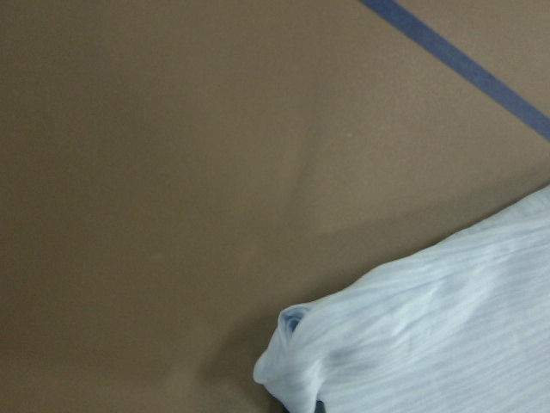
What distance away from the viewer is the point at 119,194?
146 mm

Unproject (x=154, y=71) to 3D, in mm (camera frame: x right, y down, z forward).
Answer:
(-45, -50, 147)

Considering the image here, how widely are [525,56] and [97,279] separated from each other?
0.21m

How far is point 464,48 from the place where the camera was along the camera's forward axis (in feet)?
0.60

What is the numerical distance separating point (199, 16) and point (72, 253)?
99 mm

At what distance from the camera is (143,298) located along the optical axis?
0.15m

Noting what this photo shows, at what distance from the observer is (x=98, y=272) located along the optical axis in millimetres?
145

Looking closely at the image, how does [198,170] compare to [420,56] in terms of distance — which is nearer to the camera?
[198,170]

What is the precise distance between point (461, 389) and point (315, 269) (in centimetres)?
9.5

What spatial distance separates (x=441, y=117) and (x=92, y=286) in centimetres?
16.1

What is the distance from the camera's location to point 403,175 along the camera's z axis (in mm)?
176

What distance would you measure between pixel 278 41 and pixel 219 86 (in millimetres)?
30

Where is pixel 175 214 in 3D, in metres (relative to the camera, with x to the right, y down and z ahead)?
(-0.038, 0.002, 0.151)

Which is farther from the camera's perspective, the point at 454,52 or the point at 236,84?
the point at 454,52

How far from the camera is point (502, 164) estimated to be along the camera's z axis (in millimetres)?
190

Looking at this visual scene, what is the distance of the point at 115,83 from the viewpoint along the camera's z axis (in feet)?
0.47

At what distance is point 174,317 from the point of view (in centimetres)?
15.3

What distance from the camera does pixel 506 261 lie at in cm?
19.3

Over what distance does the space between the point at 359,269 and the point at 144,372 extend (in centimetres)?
9.5

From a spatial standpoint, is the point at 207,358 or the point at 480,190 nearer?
the point at 207,358

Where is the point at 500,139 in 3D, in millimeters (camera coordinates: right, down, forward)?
(106, -33, 189)
